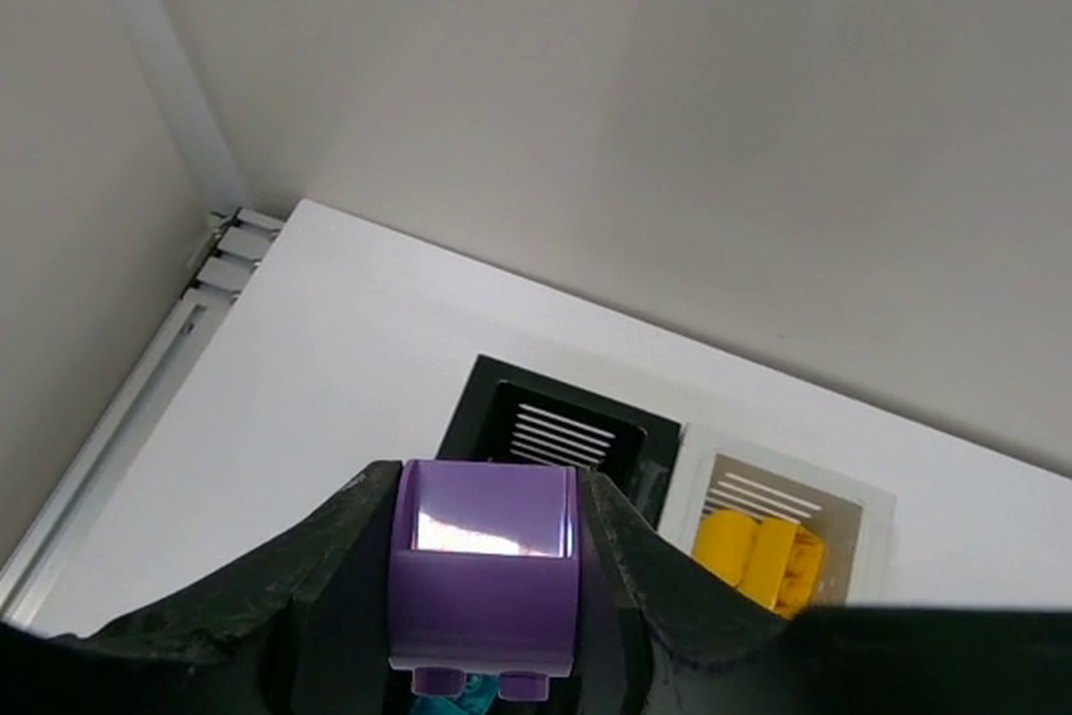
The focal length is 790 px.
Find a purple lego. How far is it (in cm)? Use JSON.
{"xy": [485, 548], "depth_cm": 13.4}
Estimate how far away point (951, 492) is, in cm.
52.1
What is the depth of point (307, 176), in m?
0.555
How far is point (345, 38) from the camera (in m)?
0.432
